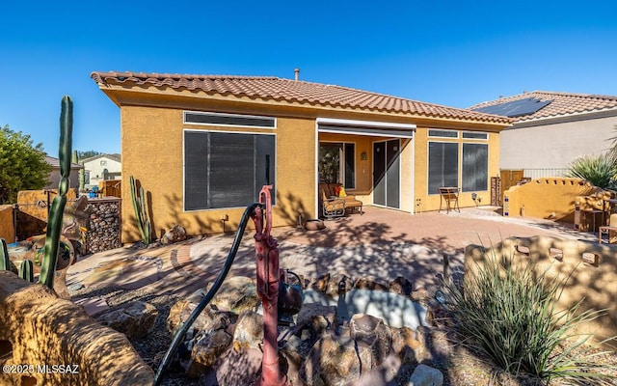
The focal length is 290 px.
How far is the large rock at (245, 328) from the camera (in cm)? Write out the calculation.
Edges: (248, 311), (248, 348)
Actual size: about 35.0 cm
Apparent size = 348 - 311 = 37 px
Distance = focal length * actual size / apparent size = 290 * 35.0 / 37 = 274.3 cm
